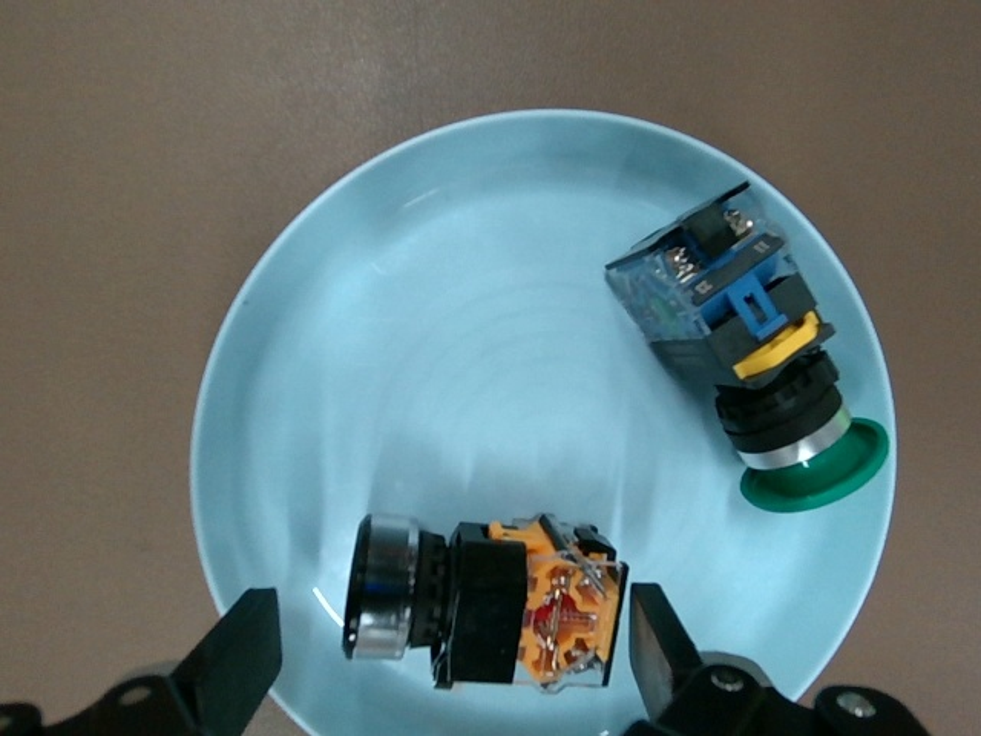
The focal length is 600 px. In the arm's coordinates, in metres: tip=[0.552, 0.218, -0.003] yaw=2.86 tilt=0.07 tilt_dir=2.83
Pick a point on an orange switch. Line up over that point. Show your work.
Orange switch: at (506, 614)
Where the gripper would land: (457, 599)
Gap right in the image ≈ 0.011 m
Gap up in the image ≈ 0.009 m (as if seen from straight overhead; perspective puts the point's pixel below the landing spot)
Image right, in the arm's axes = (cos(yaw), sin(yaw)) = (cos(2.86), sin(2.86)) = (-0.961, 0.278)
Image up, in the arm's axes = (-sin(yaw), cos(yaw)) = (-0.278, -0.961)
Move = gap right * image right + gap up * image up = 0.011 * (-0.961, 0.278) + 0.009 * (-0.278, -0.961) = (-0.013, -0.006) m
New position = tip + move = (0.552, 0.218) + (-0.013, -0.006) = (0.539, 0.212) m
Distance to move = sqrt((-0.013)^2 + (-0.006)^2) = 0.014 m
Lined up already (within 0.02 m)? 0.014 < 0.02, so yes
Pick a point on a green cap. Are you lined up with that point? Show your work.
Green cap: at (816, 471)
Where the gripper would land: (457, 599)
Gap right in the image ≈ 0.090 m
Gap up in the image ≈ 0.038 m
Image right, in the arm's axes = (cos(yaw), sin(yaw)) = (cos(2.86), sin(2.86)) = (-0.961, 0.278)
Image up, in the arm's axes = (-sin(yaw), cos(yaw)) = (-0.278, -0.961)
Move = gap right * image right + gap up * image up = 0.090 * (-0.961, 0.278) + 0.038 * (-0.278, -0.961) = (-0.097, -0.011) m
New position = tip + move = (0.552, 0.218) + (-0.097, -0.011) = (0.455, 0.207) m
Distance to move = sqrt((-0.097)^2 + (-0.011)^2) = 0.098 m
Lined up (within 0.02 m)? 0.098 >= 0.02, so no
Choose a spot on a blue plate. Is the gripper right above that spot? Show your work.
Blue plate: at (459, 338)
Where the gripper would land: (457, 599)
Gap right in the image ≈ 0.002 m
Gap up in the image ≈ 0.072 m
Image right, in the arm's axes = (cos(yaw), sin(yaw)) = (cos(2.86), sin(2.86)) = (-0.961, 0.278)
Image up, in the arm's axes = (-sin(yaw), cos(yaw)) = (-0.278, -0.961)
Move = gap right * image right + gap up * image up = 0.002 * (-0.961, 0.278) + 0.072 * (-0.278, -0.961) = (-0.022, -0.069) m
New position = tip + move = (0.552, 0.218) + (-0.022, -0.069) = (0.530, 0.149) m
Distance to move = sqrt((-0.022)^2 + (-0.069)^2) = 0.072 m
Lined up (within 0.02 m)? 0.072 >= 0.02, so no
